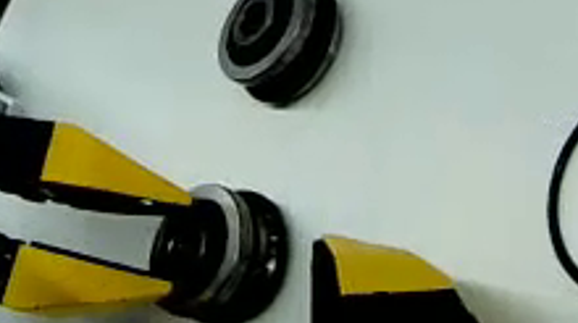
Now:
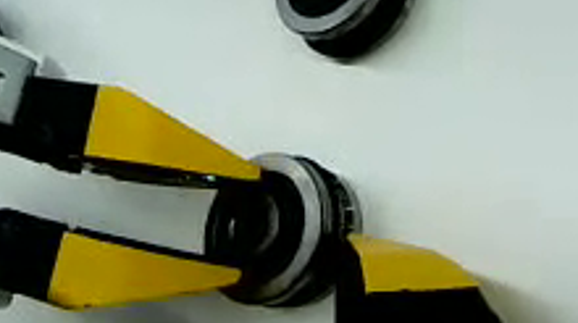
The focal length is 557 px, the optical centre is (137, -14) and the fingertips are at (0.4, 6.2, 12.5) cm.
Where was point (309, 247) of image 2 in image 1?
[229, 266]
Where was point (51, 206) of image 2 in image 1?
[14, 225]
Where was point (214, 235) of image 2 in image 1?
[157, 254]
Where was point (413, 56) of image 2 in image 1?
[333, 98]
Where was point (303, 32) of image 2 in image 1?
[239, 80]
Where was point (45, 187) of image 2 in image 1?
[12, 211]
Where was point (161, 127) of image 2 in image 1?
[107, 157]
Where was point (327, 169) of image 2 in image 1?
[260, 197]
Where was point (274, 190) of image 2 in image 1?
[205, 215]
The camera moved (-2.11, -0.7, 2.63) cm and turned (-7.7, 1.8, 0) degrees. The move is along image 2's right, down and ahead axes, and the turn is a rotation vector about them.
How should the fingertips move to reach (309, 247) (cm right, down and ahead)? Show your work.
In image 1: (229, 266)
Lens distortion: too large to triangulate
Depth ≈ 11.7 cm
Right of the camera ≈ 4.1 cm
Down from the camera ≈ 6.2 cm
Offset = (right, down, depth) − fingertips = (4.1, 6.2, 11.7) − (0.4, 6.2, 12.5) = (3.7, 0.0, -0.8) cm
Would the fingertips close on that exact spot? maybe
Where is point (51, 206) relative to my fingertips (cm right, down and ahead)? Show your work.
In image 1: (14, 225)
Lens distortion: too large to triangulate
Depth ≈ 26.7 cm
Right of the camera ≈ -4.4 cm
Down from the camera ≈ 11.3 cm
Offset = (right, down, depth) − fingertips = (-4.4, 11.3, 26.7) − (0.4, 6.2, 12.5) = (-4.8, 5.1, 14.2) cm
Would the fingertips close on that exact spot? no
